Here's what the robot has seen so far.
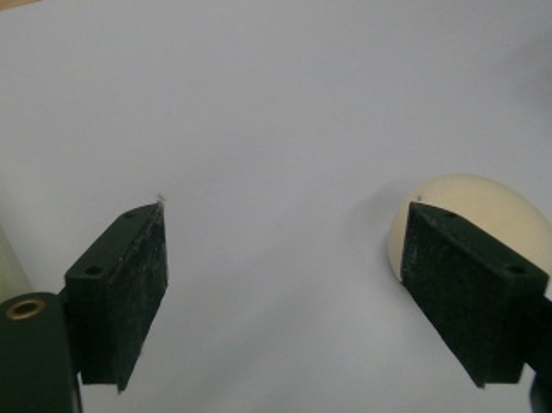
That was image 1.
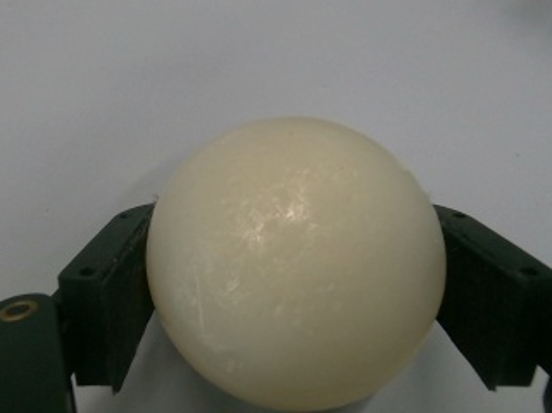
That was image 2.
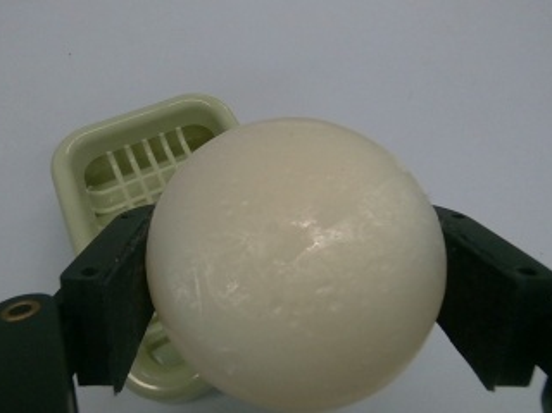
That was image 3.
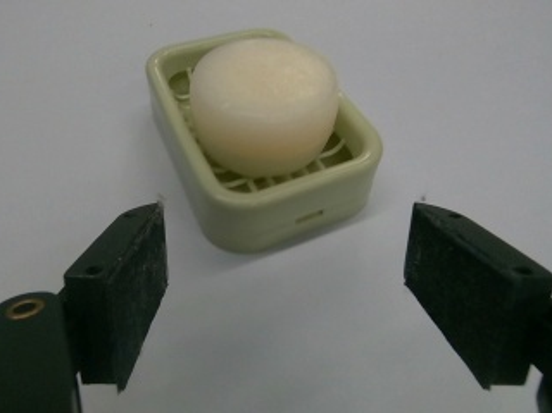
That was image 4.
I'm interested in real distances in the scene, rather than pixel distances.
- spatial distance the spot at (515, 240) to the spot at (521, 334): 12.7 cm
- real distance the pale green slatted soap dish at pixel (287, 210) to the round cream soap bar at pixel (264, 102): 4.5 cm
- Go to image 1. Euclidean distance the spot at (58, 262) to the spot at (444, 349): 18.2 cm
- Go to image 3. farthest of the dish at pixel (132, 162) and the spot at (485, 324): the dish at pixel (132, 162)
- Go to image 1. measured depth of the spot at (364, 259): 19.1 cm
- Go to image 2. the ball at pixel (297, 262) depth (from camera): 6.7 cm
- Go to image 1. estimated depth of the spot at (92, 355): 6.8 cm
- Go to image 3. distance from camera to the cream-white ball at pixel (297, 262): 6.8 cm
